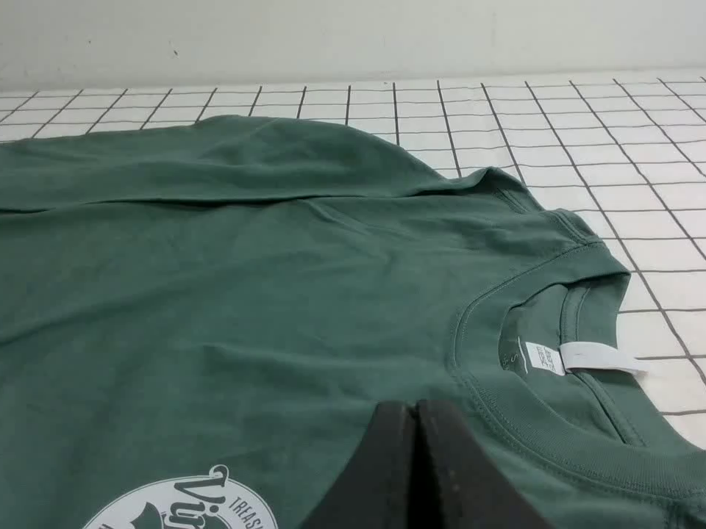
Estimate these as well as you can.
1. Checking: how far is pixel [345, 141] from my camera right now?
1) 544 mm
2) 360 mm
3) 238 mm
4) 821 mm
1)
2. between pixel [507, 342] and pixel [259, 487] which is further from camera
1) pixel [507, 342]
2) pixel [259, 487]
1)
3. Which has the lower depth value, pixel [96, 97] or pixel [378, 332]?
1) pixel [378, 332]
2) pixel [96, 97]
1)
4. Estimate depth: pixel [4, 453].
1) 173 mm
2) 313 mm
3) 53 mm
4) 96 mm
2)
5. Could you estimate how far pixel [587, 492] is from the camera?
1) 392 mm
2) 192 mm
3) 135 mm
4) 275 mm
4)
